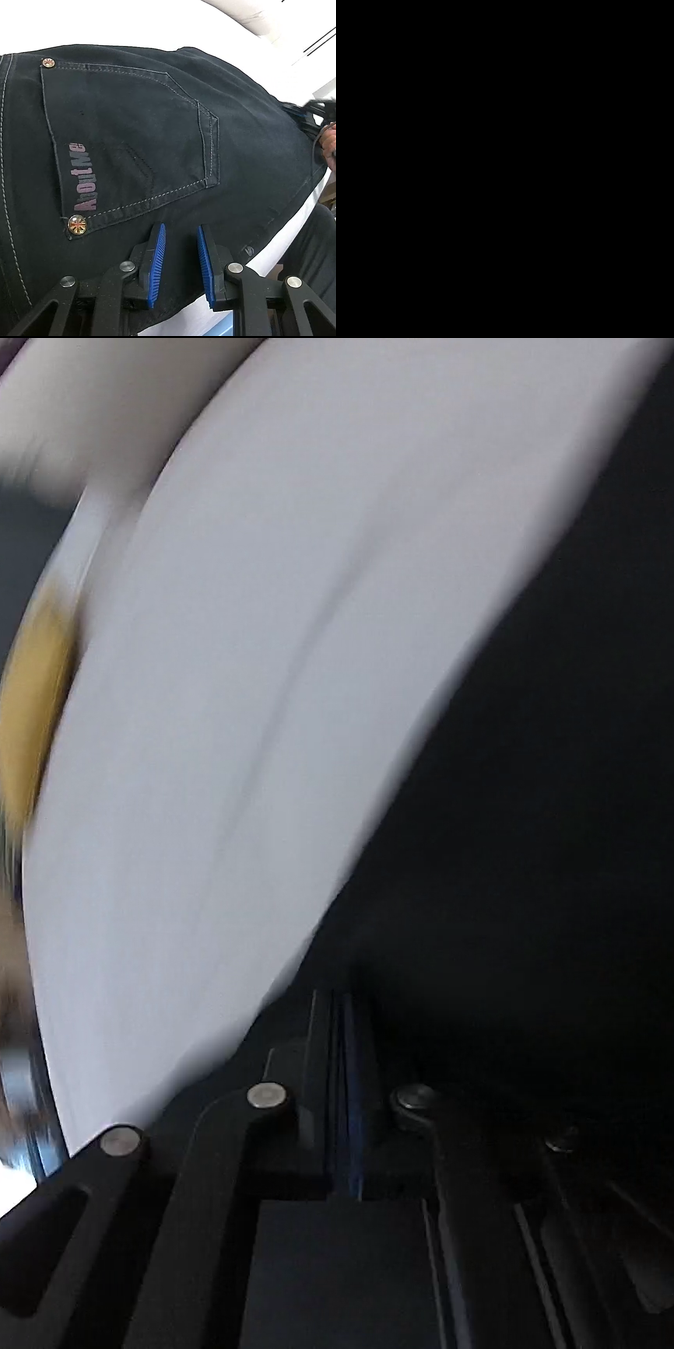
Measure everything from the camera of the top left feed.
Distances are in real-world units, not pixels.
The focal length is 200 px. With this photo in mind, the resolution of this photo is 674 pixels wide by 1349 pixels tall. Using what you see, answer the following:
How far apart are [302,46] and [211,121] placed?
2657 millimetres

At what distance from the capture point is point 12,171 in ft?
0.270

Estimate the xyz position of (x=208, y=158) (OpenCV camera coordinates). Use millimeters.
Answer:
(34, -9, 164)

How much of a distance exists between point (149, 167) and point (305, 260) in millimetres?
315

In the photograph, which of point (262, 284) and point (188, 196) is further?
point (188, 196)

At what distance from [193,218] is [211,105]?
0.399ft

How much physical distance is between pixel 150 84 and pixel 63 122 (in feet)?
0.297

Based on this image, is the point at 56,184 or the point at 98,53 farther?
the point at 98,53

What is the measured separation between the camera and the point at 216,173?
16.2cm

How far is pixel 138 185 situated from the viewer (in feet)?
0.414

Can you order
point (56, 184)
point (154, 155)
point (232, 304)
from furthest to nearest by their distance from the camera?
point (154, 155) → point (56, 184) → point (232, 304)

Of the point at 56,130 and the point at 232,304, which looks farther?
the point at 56,130

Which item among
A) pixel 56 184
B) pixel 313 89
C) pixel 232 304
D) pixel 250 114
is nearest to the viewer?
pixel 232 304

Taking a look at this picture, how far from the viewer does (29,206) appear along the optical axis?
84 millimetres

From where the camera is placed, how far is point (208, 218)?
0.140 meters

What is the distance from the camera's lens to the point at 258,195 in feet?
0.562

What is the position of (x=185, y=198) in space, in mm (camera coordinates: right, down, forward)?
(12, 22, 139)

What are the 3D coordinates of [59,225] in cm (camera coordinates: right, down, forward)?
(-5.9, 3.0, 9.2)

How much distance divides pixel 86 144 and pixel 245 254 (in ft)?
0.458

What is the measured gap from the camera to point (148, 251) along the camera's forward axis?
84 mm

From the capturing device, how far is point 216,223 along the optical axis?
0.141 metres

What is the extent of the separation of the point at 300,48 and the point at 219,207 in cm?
272.0

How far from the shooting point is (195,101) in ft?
0.619
